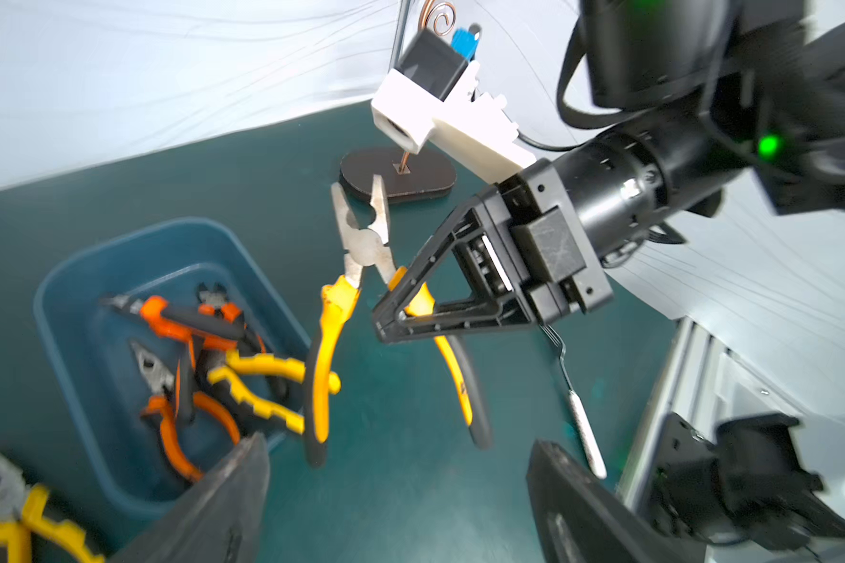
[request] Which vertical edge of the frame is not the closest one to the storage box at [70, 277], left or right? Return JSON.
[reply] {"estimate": "right"}
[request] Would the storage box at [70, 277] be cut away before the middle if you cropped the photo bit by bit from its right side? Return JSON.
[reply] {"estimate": "no"}
